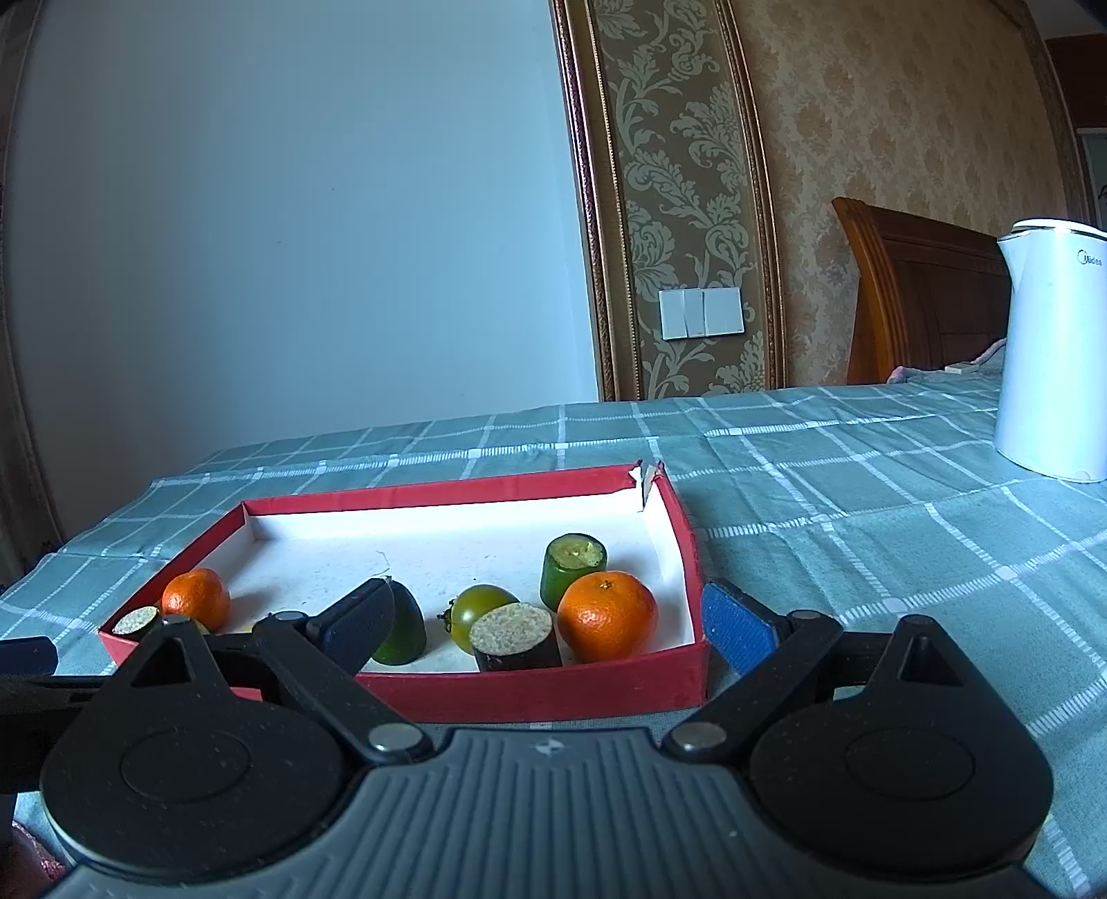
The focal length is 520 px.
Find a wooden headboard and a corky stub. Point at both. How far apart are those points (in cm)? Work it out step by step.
Wooden headboard: pixel (935, 282), depth ≈ 96.6 cm
Corky stub: pixel (513, 638), depth ≈ 19.1 cm
Difference across the image ≈ 110.9 cm
Depth difference = 96.6 − 19.1 = 77.5 cm
Total distance = √(difference across the image² + depth difference²) = √(110.9² + 77.5²) = 135.3 cm
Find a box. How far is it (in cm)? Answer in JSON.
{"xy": [278, 554], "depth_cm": 34.0}
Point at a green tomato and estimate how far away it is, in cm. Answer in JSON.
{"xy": [478, 600], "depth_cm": 22.3}
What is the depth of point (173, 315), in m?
0.759
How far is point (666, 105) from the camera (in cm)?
77.4
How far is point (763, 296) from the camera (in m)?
0.916
